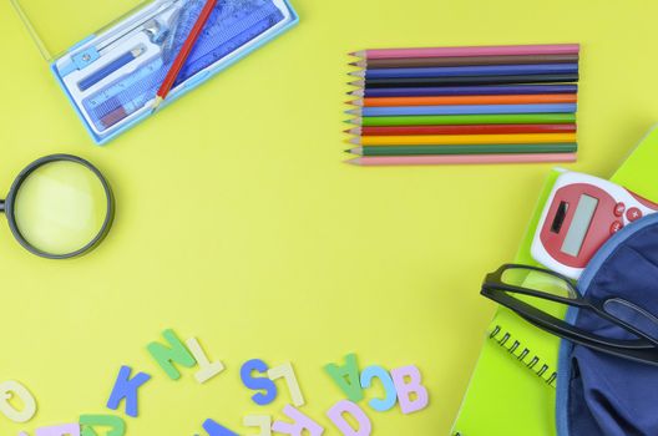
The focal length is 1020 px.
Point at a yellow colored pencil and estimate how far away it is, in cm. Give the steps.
Position in the image: (464, 138)
Opposite edges: (349, 141), (573, 138)
Span in the image = √((573 − 349)² + (141 − 138)²) = 224 px
Actual span ≈ 17.2 cm
Depth = focal length × actual span / span in the image = 1020 × 17.2 / 224 = 78.3 cm
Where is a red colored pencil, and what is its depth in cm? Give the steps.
Position in the image: (457, 128)
Opposite edges: (345, 131), (575, 128)
Span in the image = √((575 − 345)² + (131 − 128)²) = 230 px
Actual span ≈ 17.5 cm
Depth = focal length × actual span / span in the image = 1020 × 17.5 / 230 = 77.6 cm
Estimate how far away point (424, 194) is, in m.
0.791
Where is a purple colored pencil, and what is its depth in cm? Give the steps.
Position in the image: (470, 90)
Opposite edges: (350, 92), (577, 87)
Span in the image = √((577 − 350)² + (92 − 87)²) = 227 px
Actual span ≈ 17.3 cm
Depth = focal length × actual span / span in the image = 1020 × 17.3 / 227 = 77.7 cm
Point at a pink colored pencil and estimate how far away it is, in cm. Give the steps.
Position in the image: (459, 158)
Opposite edges: (347, 161), (573, 158)
Span in the image = √((573 − 347)² + (161 − 158)²) = 226 px
Actual span ≈ 17.5 cm
Depth = focal length × actual span / span in the image = 1020 × 17.5 / 226 = 79.0 cm
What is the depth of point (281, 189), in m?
0.799
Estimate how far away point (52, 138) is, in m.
0.804
